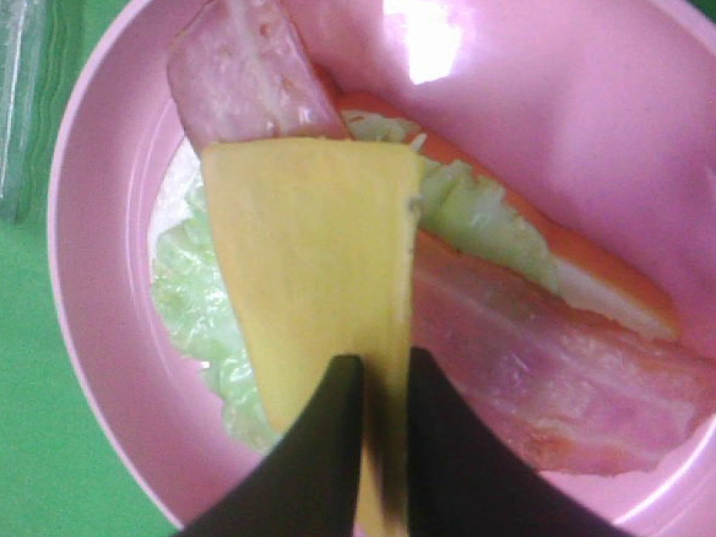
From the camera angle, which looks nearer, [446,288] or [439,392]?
[439,392]

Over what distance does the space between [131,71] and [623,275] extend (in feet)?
0.453

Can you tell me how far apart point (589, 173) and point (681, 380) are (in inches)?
2.06

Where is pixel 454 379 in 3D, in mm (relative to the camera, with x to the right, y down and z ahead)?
(23, 26, 145)

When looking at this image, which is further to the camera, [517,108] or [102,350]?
[102,350]

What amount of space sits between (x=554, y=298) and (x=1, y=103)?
0.197m

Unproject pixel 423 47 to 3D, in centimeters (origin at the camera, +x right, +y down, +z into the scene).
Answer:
(1.7, -5.6, 15.2)

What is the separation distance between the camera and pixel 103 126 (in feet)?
0.578

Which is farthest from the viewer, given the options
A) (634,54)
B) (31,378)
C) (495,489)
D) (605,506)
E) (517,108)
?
(31,378)

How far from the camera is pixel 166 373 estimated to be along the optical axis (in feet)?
0.708

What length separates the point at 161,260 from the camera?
183 millimetres

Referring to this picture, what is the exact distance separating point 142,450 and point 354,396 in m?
0.139

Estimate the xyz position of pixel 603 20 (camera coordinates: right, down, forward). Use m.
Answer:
(0.052, -0.053, 0.128)

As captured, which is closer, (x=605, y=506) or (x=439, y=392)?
(x=439, y=392)

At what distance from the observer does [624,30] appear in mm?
126

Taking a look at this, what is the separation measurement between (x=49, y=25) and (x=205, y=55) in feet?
0.261

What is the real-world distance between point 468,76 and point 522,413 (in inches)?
3.27

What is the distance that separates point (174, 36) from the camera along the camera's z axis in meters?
0.160

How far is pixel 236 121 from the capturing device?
0.153 m

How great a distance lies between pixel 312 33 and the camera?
15.7cm

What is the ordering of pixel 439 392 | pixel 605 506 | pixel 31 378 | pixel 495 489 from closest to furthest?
1. pixel 495 489
2. pixel 439 392
3. pixel 605 506
4. pixel 31 378

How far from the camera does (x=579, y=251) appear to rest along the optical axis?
14.7cm

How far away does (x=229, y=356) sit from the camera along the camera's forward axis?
185 millimetres
